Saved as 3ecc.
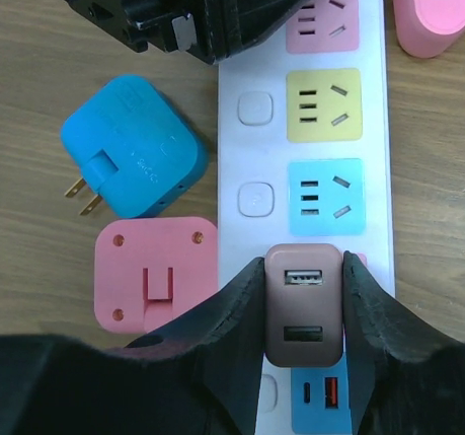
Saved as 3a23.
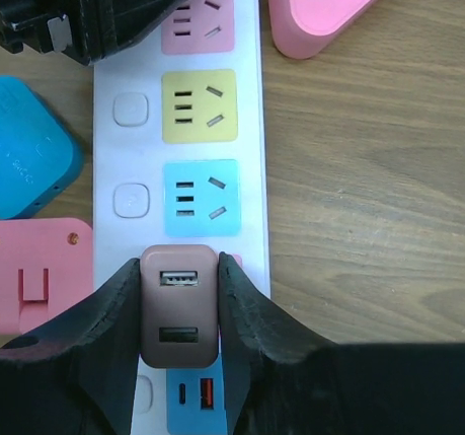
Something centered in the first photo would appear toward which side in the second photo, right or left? left
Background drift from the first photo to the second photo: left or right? left
